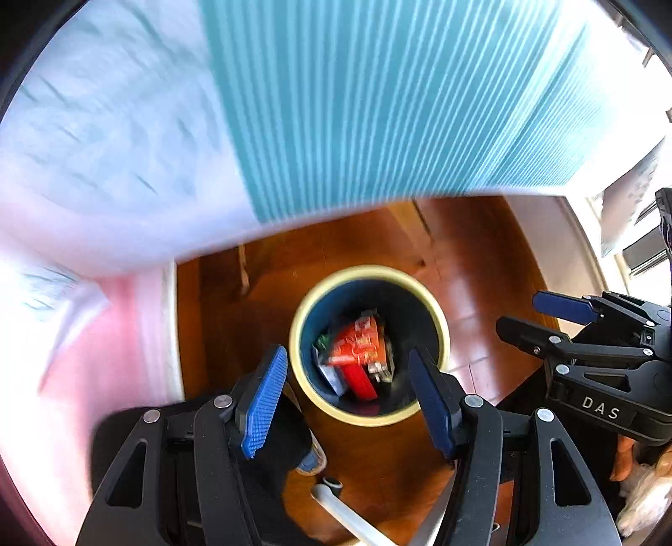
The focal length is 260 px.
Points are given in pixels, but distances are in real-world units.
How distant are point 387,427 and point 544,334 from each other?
1.723 ft

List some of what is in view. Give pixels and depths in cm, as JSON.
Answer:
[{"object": "round waste bin", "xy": [437, 318], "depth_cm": 39.0}, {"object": "orange-red wrapper", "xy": [357, 342], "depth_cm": 47.0}, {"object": "reddish wooden floor", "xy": [482, 261], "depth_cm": 71.1}]

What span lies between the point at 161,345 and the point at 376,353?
356mm

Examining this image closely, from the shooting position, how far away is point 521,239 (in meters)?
0.659

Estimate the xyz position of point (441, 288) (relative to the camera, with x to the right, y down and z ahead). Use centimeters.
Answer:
(26.4, 0.9, 67.2)

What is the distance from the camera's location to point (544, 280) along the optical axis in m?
0.590

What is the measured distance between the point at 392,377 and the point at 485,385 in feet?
0.947

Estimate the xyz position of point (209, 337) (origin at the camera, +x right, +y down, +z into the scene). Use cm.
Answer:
(-35.2, 13.6, 59.6)

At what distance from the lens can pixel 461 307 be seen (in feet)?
2.153

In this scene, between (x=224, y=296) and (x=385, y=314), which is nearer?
(x=385, y=314)

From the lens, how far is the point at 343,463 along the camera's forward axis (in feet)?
1.650

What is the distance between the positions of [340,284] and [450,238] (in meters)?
0.479

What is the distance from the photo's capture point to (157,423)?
5.8 cm

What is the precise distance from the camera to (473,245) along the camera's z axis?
0.729m

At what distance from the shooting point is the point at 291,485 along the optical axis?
0.475 meters

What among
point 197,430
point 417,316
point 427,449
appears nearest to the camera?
point 197,430

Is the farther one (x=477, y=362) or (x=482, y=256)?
(x=482, y=256)

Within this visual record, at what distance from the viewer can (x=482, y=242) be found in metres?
0.736
